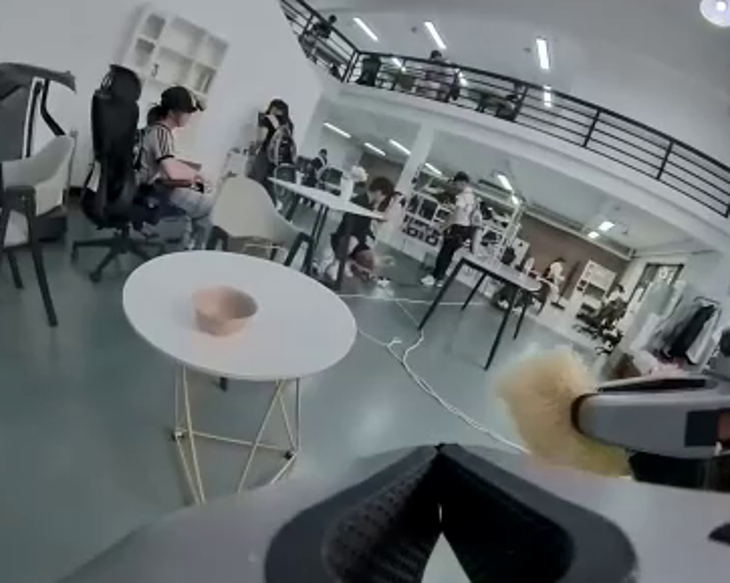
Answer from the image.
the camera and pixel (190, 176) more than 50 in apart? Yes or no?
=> Yes
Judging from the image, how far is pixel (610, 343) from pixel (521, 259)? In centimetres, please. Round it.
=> 223 cm
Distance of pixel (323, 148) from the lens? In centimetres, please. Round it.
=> 631 cm
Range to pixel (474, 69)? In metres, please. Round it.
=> 4.49 m
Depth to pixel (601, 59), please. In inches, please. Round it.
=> 128 in
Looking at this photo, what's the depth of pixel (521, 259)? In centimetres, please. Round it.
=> 483 cm
